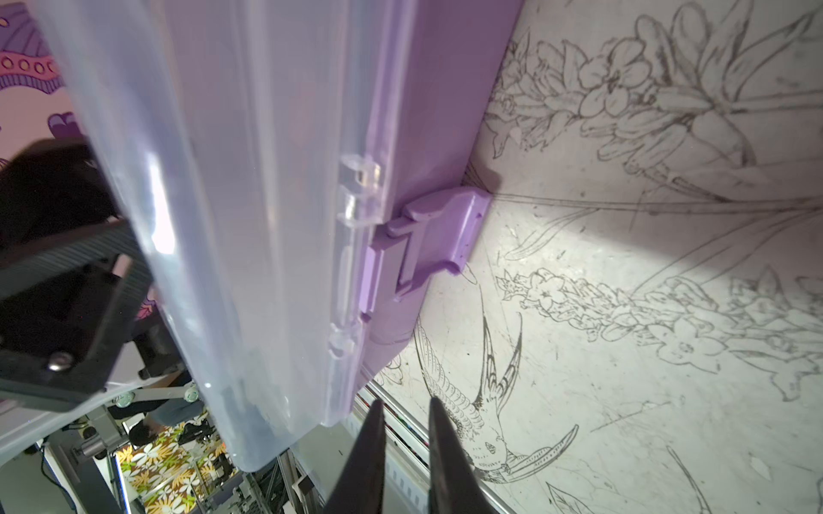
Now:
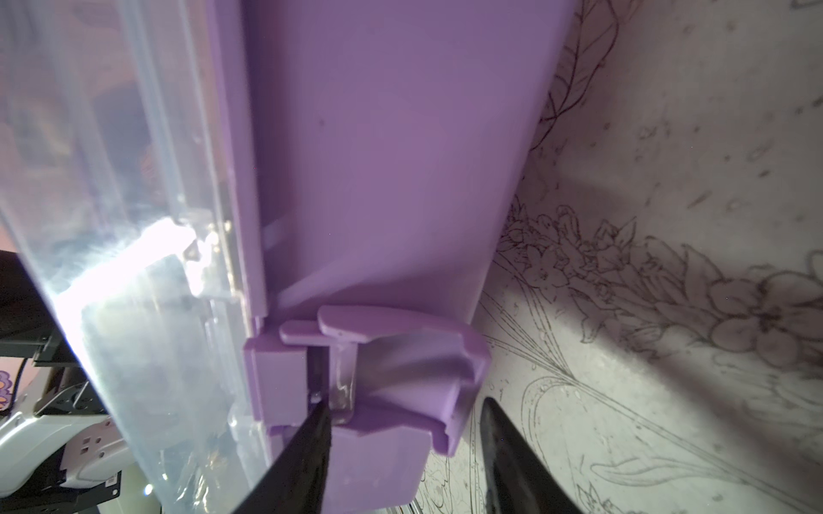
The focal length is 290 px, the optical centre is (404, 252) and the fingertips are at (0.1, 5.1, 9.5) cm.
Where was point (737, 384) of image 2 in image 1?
[594, 141]
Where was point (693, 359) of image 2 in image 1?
[568, 134]
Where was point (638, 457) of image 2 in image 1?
[535, 230]
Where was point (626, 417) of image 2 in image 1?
[527, 204]
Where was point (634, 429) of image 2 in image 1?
[532, 210]
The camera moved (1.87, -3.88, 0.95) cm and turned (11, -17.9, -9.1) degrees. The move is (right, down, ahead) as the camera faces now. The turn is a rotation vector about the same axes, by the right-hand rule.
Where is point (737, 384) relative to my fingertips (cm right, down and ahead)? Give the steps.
In image 1: (594, 141)
Lens distortion: small, but non-square pixels can throw off triangulation
Depth ≈ 7.7 cm
Right of the camera ≈ 8.8 cm
Down from the camera ≈ 3.3 cm
Offset = (right, down, depth) - fingertips = (8.8, 3.3, 7.7) - (0.1, 5.1, 9.5) = (8.7, -1.8, -1.8) cm
Between the fingers? no
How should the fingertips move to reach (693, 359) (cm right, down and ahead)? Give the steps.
In image 1: (568, 134)
Lens distortion: small, but non-square pixels can throw off triangulation
Depth ≈ 8.4 cm
Right of the camera ≈ 8.4 cm
Down from the camera ≈ 2.9 cm
Offset = (right, down, depth) - fingertips = (8.4, 2.9, 8.4) - (0.1, 5.1, 9.5) = (8.3, -2.2, -1.1) cm
Between the fingers? no
